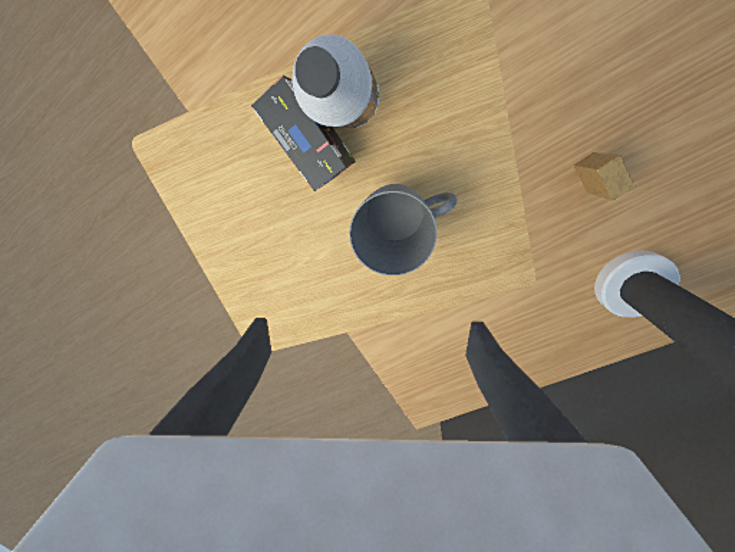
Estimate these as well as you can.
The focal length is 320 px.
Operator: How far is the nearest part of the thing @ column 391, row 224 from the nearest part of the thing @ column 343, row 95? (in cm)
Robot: 7
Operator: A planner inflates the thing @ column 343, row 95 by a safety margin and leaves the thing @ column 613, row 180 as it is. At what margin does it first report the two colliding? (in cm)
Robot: 24
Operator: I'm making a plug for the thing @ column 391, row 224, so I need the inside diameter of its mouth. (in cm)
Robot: 9
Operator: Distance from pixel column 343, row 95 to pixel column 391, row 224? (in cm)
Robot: 20
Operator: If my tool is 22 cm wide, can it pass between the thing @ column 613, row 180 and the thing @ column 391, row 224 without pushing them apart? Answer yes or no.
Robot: No
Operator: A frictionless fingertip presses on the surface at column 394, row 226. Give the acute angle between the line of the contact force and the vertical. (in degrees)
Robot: 0
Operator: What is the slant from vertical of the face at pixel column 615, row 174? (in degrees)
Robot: 90
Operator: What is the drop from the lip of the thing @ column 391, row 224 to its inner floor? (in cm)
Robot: 10
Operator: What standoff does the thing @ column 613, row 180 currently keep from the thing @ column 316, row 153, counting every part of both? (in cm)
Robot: 26
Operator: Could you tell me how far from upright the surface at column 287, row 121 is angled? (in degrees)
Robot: 90
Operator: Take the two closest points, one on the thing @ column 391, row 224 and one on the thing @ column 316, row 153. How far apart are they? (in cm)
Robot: 4
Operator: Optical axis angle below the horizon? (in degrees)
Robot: 65
